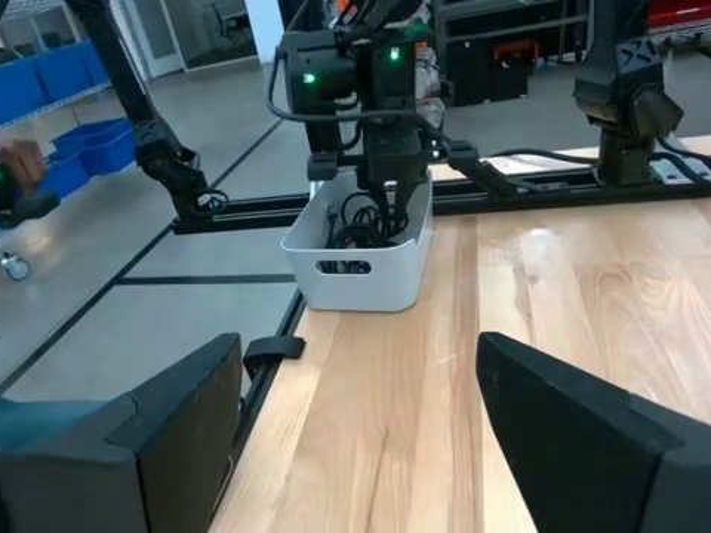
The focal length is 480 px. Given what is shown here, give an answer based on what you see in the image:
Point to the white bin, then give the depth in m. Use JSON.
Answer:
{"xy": [357, 273], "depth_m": 0.484}

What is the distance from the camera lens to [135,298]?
7.146 ft

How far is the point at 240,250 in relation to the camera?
2.410m

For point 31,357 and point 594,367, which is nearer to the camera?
point 594,367

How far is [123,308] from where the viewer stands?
2119 mm

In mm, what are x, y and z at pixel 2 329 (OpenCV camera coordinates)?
(-1702, 303, 2139)

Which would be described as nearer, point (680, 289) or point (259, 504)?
point (259, 504)

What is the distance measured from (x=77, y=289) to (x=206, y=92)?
11.018 feet

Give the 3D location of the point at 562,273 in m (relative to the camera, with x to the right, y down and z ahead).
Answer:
(0.208, 0.007, 0.508)

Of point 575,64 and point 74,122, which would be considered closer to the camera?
point 74,122

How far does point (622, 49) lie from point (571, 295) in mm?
267

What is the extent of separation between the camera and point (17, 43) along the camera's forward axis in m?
3.136

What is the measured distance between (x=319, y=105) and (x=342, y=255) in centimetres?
14.7

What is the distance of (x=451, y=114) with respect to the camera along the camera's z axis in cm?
358.6

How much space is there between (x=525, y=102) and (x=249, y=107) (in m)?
2.411

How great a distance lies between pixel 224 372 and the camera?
87 mm

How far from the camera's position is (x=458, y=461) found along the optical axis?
34.5 cm

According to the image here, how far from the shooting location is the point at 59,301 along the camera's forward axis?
2275 mm
